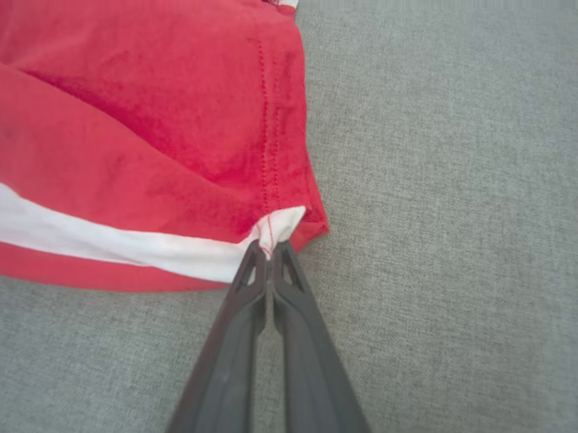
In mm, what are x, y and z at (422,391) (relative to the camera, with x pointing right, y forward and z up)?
(50, 105, -65)

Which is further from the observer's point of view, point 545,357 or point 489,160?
point 489,160

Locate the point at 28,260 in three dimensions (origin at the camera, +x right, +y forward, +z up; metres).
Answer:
(-0.113, 0.119, -0.019)

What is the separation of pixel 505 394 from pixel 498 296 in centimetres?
3.7

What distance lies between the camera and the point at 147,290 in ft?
0.384

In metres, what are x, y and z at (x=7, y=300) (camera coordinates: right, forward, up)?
(-0.121, 0.115, -0.036)

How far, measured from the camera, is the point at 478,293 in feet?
0.386

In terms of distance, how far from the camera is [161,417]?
10.0cm

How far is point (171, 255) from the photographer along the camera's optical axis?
0.114 meters

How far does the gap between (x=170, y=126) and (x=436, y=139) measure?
12.4 centimetres

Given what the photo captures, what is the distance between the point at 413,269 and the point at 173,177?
10.4cm

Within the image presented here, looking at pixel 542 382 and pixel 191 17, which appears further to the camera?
pixel 191 17

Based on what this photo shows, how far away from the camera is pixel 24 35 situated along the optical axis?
0.412 feet

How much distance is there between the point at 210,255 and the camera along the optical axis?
11.3cm

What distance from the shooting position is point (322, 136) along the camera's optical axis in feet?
0.481

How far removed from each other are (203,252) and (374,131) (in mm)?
100

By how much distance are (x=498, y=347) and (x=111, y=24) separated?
0.667 feet

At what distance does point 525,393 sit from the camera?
0.343 feet

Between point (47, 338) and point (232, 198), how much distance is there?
95 mm

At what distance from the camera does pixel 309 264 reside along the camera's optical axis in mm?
121
